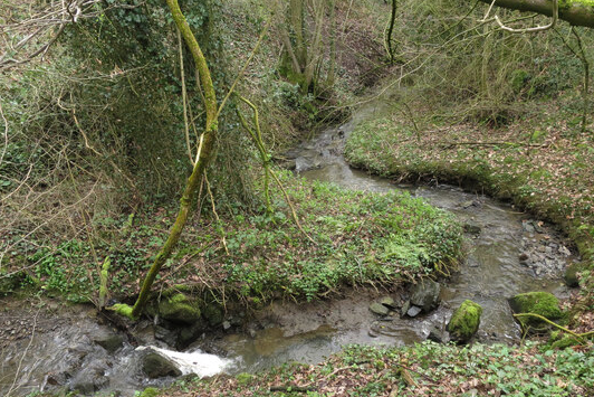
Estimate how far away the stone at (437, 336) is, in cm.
628.9
